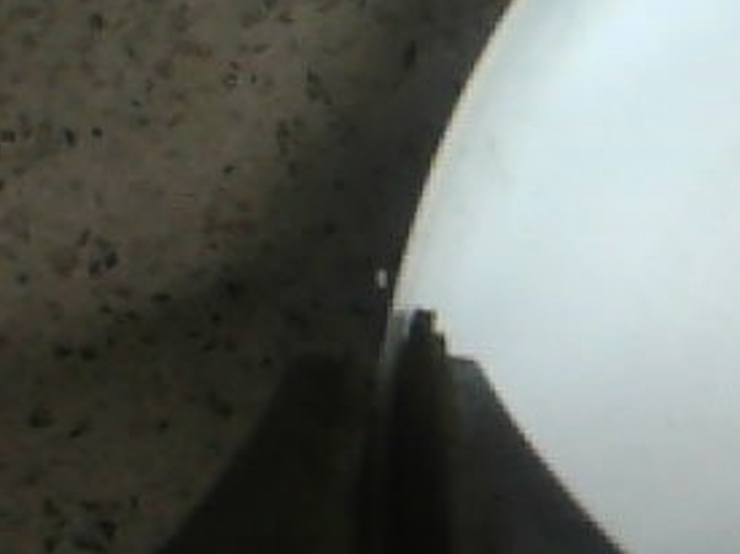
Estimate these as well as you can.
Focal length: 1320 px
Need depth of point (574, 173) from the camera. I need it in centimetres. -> About 16.4cm.
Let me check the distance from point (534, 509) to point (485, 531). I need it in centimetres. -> About 0.6cm.
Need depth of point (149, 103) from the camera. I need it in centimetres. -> About 15.6cm.
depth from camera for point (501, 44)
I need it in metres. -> About 0.157m.
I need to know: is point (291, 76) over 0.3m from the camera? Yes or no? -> No.
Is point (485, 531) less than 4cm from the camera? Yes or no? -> No.
